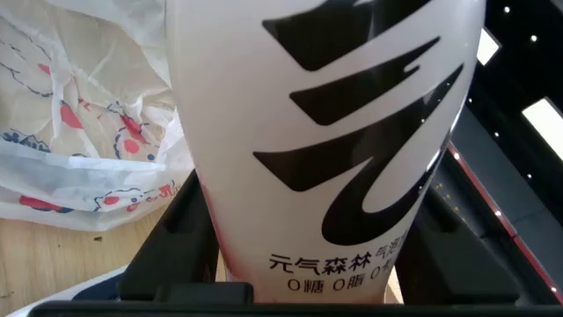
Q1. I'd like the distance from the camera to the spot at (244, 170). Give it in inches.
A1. Around 2 in.

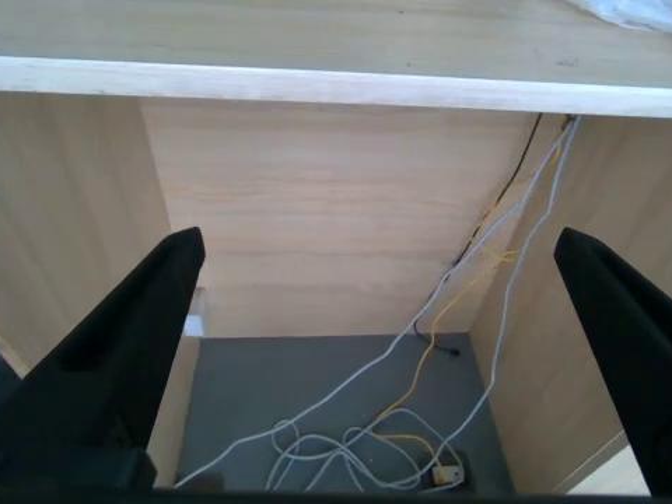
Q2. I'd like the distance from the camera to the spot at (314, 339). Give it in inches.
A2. Around 47 in.

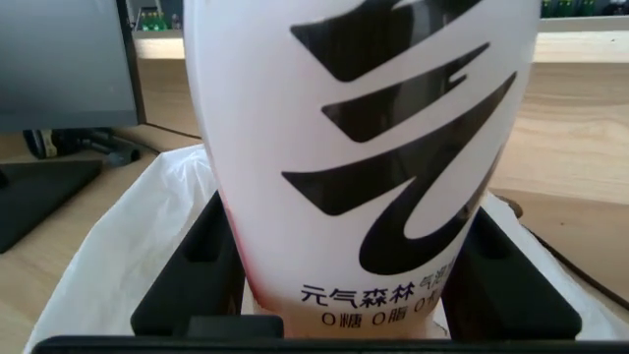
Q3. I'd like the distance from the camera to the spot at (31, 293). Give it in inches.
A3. Around 11 in.

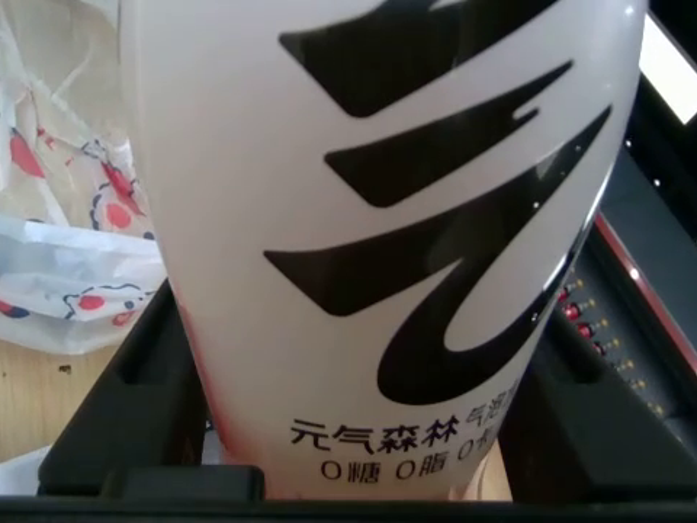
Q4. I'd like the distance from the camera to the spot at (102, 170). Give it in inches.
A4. Around 12 in.

